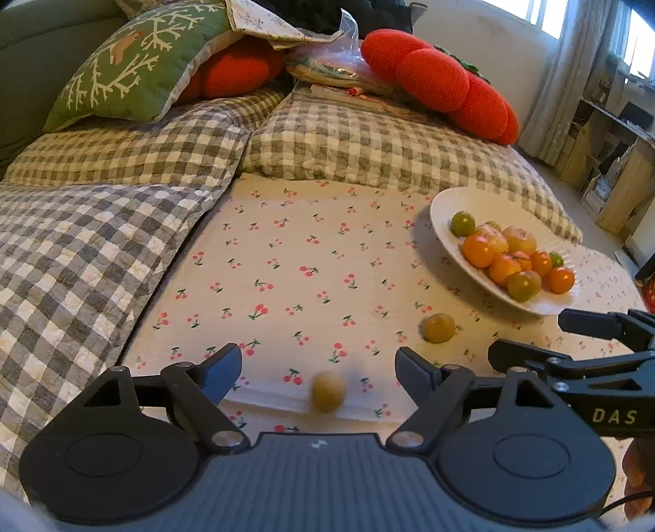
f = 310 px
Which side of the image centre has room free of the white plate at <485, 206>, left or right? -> Left
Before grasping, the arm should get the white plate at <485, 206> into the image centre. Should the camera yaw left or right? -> Right
